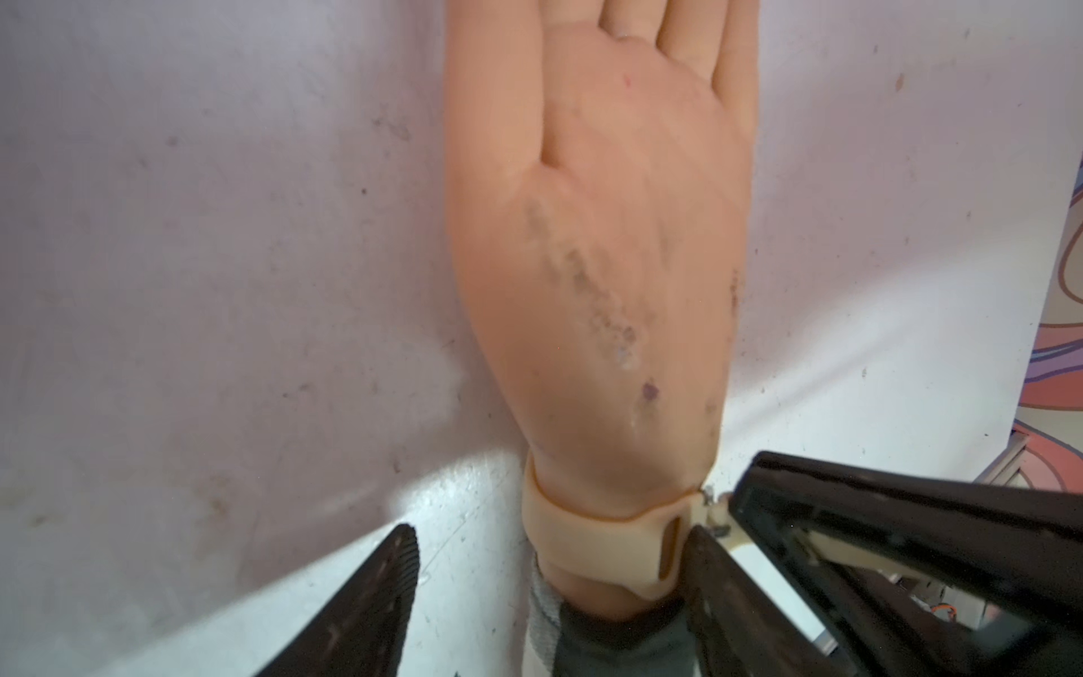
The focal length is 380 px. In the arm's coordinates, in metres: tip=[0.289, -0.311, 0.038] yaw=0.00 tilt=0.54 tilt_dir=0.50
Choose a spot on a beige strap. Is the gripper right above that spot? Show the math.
Beige strap: pixel (591, 542)
Where the gripper would land: (537, 541)
Gap right in the image ≈ 0.009 m
Gap up in the image ≈ 0.004 m
Image right, in the arm's axes = (cos(yaw), sin(yaw)) = (cos(0.00), sin(0.00)) = (1.000, 0.000)
Image up, in the arm's axes = (-sin(yaw), cos(yaw)) = (0.000, 1.000)
Move = gap right * image right + gap up * image up = 0.009 * (1.000, 0.000) + 0.004 * (0.000, 1.000) = (0.009, 0.004) m
Goal = tip + move = (0.289, -0.311) + (0.009, 0.004) = (0.298, -0.307) m
Distance to move = sqrt(0.009^2 + 0.004^2) = 0.010 m
Lined up (within 0.02 m)? 0.010 < 0.02, so yes
